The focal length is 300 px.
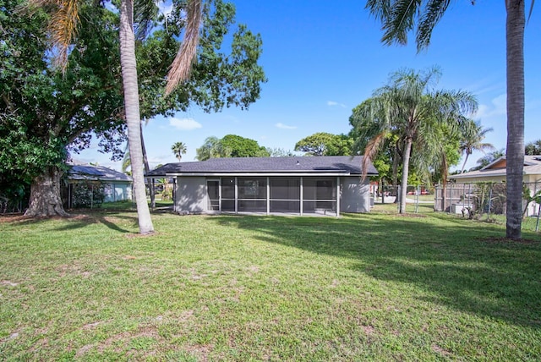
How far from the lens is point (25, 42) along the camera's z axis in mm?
10641

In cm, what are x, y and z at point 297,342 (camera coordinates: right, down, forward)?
(29, 170, 316)

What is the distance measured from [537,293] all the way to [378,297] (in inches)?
94.8

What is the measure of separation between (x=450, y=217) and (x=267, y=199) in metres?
9.39

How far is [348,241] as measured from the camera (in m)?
8.57

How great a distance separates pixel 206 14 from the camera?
445 inches

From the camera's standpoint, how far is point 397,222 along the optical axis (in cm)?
1277

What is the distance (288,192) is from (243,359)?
45.6 ft

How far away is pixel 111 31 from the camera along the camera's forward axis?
1159 cm

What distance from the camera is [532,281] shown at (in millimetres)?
5012

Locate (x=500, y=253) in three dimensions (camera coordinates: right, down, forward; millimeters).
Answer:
(5353, 1686, 6961)

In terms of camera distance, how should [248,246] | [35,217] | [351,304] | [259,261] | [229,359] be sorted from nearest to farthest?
1. [229,359]
2. [351,304]
3. [259,261]
4. [248,246]
5. [35,217]

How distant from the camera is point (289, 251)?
7.27 metres

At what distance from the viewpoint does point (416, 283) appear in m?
4.92

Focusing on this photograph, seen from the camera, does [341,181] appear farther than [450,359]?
Yes

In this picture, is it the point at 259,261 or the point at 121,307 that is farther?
the point at 259,261

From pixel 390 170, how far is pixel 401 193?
15974 mm

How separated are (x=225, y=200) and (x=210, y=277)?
12069 mm

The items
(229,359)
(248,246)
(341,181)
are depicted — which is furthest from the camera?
(341,181)

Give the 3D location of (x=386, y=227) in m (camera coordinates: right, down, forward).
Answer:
(4.38, 1.77, 11.24)

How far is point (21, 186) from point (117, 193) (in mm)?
16994

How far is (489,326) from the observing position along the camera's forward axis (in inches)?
136

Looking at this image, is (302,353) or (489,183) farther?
(489,183)
